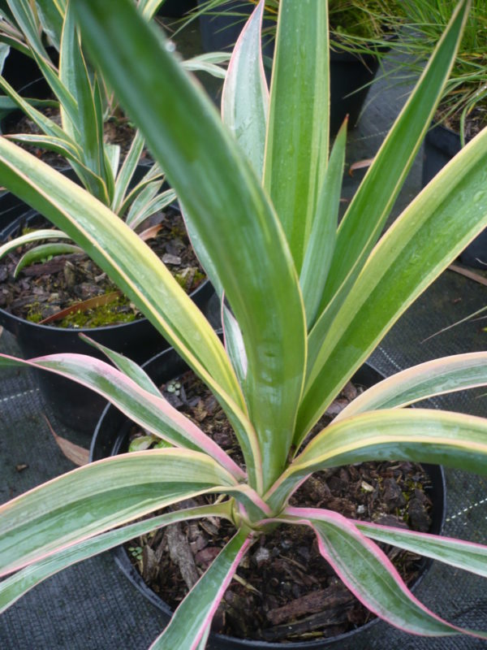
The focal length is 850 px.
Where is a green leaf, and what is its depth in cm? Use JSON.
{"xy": [322, 233], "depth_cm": 43.0}
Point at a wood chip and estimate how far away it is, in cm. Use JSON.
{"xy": [310, 604], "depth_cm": 54.8}
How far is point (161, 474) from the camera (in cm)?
47.3
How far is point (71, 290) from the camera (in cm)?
78.4
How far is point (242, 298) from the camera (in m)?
0.371
